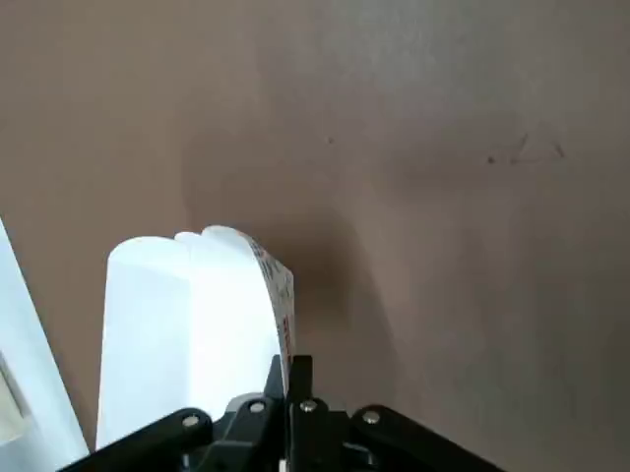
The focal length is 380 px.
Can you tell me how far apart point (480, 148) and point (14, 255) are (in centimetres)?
38.5

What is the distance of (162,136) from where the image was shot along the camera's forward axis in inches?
9.71

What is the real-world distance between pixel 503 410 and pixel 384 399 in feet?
0.216

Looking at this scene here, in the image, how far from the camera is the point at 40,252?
1.056 feet

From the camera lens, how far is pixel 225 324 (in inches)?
7.06

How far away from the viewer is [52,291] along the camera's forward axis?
328 mm

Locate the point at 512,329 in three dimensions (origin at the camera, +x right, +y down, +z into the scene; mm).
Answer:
(101, 48, 195)

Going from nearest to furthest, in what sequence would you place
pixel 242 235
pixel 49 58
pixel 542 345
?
pixel 242 235, pixel 542 345, pixel 49 58

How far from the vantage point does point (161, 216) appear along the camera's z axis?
263mm

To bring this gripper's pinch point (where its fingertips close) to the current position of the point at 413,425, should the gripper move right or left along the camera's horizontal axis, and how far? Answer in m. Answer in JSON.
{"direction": "right", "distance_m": 0.034}

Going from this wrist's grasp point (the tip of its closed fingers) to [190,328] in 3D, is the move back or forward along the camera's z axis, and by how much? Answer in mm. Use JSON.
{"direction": "forward", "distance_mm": 31}

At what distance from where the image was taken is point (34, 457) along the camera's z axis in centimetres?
40.8

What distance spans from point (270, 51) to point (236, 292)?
0.131m

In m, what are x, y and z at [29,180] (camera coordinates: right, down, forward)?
(-0.233, -0.046, 0.306)

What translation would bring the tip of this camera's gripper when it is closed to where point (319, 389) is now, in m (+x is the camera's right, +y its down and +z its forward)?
(0.011, 0.044, 0.091)

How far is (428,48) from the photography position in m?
0.179

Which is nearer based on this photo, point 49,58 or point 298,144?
point 298,144

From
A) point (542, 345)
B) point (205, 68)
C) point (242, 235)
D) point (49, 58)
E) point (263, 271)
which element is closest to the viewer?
point (263, 271)

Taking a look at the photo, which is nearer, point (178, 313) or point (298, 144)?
point (178, 313)

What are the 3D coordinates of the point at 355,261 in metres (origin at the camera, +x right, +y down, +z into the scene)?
(0.022, 0.013, 0.218)

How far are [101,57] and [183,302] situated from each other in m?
0.181

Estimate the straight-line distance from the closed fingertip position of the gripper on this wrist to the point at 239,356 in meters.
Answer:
0.034

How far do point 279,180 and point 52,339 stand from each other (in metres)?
0.280

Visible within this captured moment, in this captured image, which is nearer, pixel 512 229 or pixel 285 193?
pixel 512 229

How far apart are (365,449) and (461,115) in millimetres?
151

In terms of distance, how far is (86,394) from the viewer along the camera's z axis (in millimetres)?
346

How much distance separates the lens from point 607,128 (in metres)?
0.161
